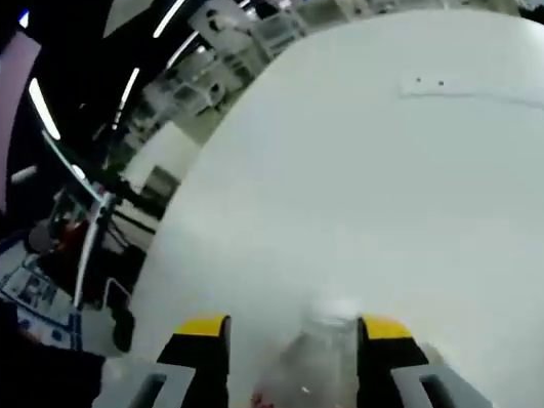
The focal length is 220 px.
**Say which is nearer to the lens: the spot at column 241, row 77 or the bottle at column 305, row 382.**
The bottle at column 305, row 382.

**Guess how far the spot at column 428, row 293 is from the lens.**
4.2 inches.

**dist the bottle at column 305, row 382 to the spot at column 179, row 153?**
76.8 inches.

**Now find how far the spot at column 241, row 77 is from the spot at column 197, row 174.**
137.5 inches.

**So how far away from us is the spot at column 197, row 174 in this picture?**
18.1 inches.

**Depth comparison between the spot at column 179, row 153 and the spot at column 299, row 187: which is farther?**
The spot at column 179, row 153.

